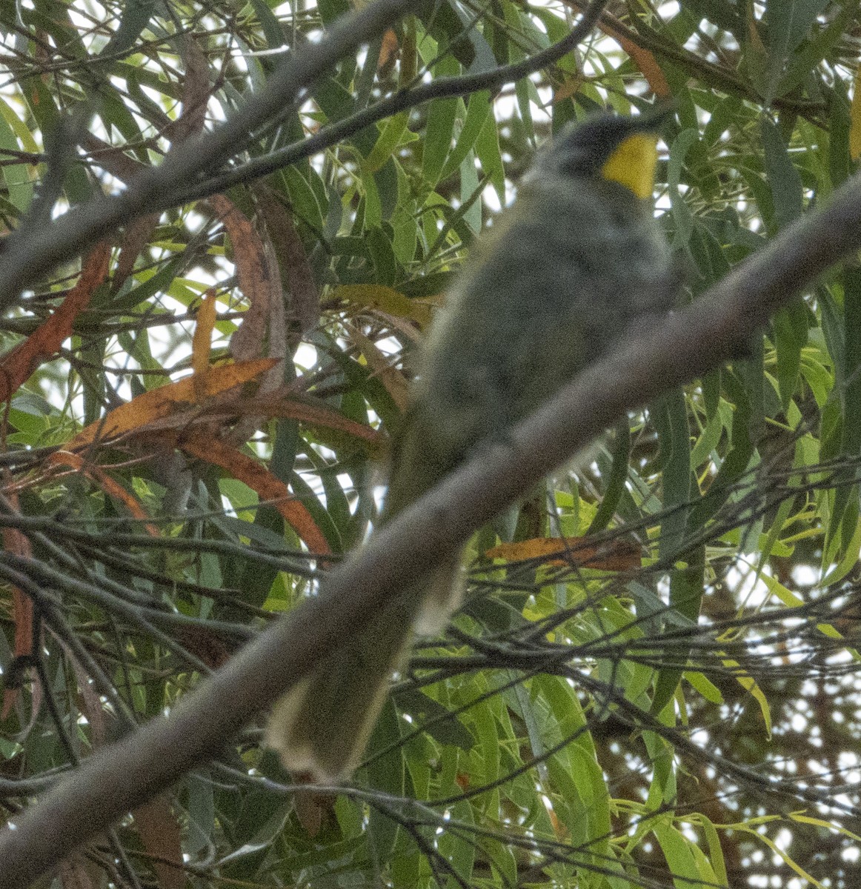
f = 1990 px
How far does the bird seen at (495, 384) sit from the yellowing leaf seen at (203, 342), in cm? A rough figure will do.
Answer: About 8 cm
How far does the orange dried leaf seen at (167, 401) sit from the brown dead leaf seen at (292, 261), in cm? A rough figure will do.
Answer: About 7 cm
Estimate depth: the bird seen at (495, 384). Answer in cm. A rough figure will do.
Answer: About 57 cm
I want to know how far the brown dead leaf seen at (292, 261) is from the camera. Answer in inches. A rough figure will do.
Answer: About 24 in
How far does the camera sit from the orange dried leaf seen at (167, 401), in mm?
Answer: About 575 mm
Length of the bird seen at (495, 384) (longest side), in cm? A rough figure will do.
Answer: About 21 cm
